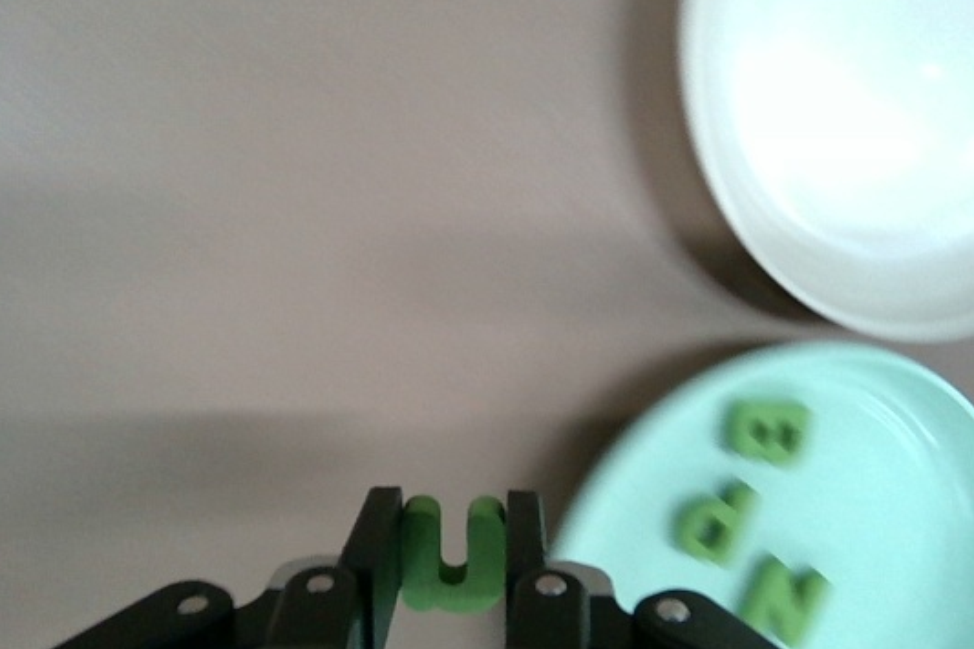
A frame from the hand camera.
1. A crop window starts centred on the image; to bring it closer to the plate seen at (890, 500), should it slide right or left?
right
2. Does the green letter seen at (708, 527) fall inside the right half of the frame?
yes
